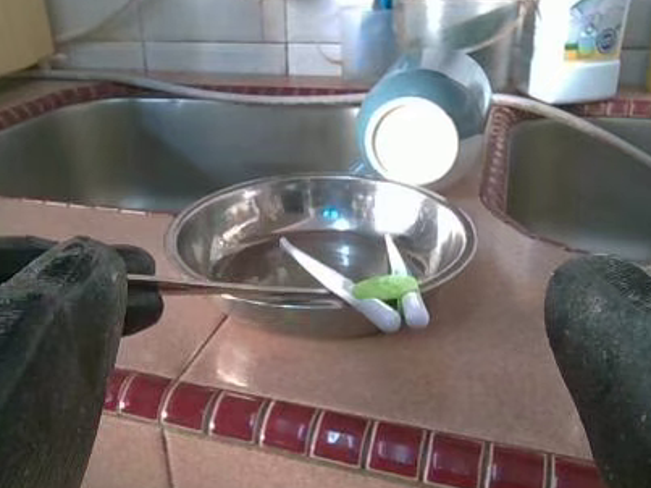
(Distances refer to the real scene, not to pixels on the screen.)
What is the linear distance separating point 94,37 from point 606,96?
59.2 cm

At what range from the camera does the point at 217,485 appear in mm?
249

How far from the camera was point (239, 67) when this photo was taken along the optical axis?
2.522ft

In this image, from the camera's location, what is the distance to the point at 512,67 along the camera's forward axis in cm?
61.3

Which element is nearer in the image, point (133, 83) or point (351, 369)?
point (351, 369)

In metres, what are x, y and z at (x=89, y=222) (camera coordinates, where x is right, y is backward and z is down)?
(-0.144, -0.391, -0.013)

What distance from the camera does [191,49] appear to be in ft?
2.542

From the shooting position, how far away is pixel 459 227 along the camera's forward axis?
12.08 inches

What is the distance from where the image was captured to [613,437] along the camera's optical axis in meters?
0.084

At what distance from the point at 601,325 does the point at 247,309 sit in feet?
0.670

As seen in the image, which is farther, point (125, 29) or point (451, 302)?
point (125, 29)

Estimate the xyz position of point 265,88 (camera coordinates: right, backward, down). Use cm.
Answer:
(-6.5, -70.4, -16.8)

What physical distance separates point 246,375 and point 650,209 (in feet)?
1.630

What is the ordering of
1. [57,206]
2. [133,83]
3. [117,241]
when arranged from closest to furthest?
[117,241] < [57,206] < [133,83]

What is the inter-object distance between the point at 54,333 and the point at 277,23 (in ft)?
2.344

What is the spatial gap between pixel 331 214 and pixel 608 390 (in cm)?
28.0

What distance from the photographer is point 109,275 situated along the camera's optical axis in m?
0.091

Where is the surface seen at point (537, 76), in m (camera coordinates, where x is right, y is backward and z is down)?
(0.191, -0.602, -0.151)

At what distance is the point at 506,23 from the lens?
0.583 metres

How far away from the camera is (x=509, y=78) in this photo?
616 mm

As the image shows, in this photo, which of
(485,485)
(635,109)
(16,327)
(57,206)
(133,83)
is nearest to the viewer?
(16,327)

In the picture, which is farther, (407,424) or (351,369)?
(351,369)

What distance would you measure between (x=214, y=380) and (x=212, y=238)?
0.104 meters
